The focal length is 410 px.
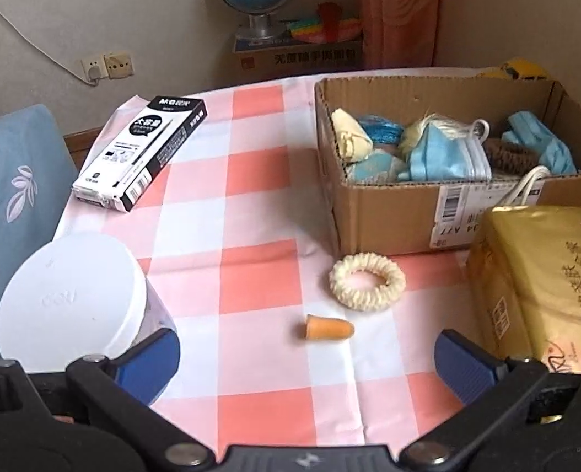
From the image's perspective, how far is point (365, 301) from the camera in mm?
249

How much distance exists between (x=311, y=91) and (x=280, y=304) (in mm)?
264

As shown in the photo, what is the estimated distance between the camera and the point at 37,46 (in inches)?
42.09

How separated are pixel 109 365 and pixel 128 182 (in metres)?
0.269

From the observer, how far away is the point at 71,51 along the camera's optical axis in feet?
3.656

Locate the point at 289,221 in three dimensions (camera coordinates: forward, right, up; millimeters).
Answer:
(314, -1, 11)

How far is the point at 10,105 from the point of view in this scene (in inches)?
47.36

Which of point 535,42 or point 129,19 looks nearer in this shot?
point 535,42

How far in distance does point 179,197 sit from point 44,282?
0.160 m

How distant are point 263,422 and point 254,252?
0.410ft

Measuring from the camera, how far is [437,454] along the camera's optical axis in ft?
0.193

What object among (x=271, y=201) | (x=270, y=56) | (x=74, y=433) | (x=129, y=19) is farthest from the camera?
(x=129, y=19)

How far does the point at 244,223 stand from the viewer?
1.050ft

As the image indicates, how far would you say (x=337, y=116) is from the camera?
31.8cm

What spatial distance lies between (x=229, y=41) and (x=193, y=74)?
0.545 ft

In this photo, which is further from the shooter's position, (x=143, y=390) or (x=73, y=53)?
(x=73, y=53)

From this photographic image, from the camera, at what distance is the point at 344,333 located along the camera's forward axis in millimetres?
239

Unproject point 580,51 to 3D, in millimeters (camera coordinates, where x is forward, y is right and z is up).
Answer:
(373, 352, 229)

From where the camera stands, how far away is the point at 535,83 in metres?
0.312

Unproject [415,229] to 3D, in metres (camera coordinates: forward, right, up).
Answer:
(0.256, 0.081, 0.004)

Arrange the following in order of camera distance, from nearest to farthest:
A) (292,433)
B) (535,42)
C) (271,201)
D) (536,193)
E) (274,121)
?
(292,433) < (536,193) < (271,201) < (274,121) < (535,42)

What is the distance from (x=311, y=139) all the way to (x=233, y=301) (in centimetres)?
18.0

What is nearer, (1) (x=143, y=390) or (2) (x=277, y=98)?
(1) (x=143, y=390)
